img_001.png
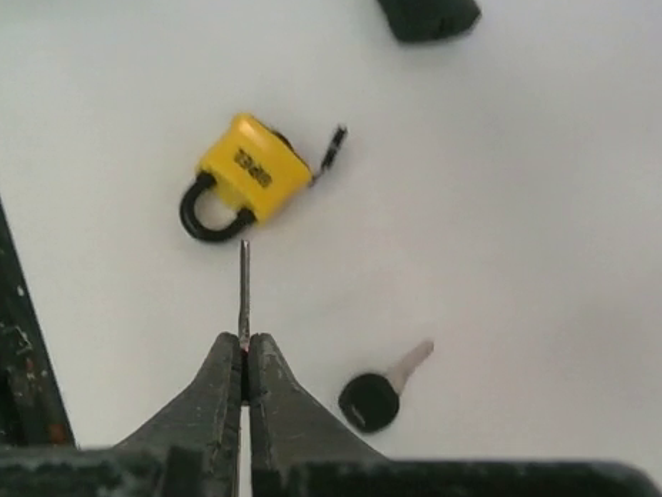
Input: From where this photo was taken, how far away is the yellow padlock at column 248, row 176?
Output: 29 cm
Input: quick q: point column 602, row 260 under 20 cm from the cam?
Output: no
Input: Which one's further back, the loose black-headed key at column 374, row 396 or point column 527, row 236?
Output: point column 527, row 236
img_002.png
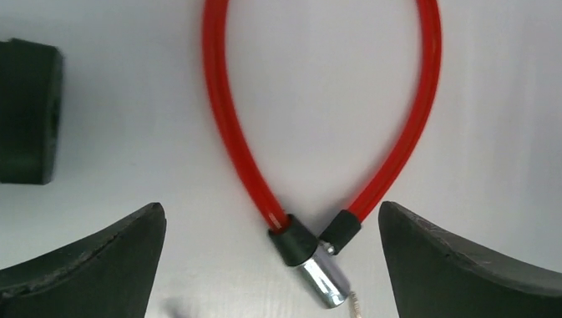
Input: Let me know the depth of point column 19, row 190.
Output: 16 cm
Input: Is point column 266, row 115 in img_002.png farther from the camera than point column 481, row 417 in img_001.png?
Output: no
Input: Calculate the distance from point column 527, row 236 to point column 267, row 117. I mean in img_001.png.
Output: 16 cm
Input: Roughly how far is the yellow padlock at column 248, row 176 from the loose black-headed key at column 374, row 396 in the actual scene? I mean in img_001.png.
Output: 12 cm
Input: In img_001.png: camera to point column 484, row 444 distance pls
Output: 30 cm
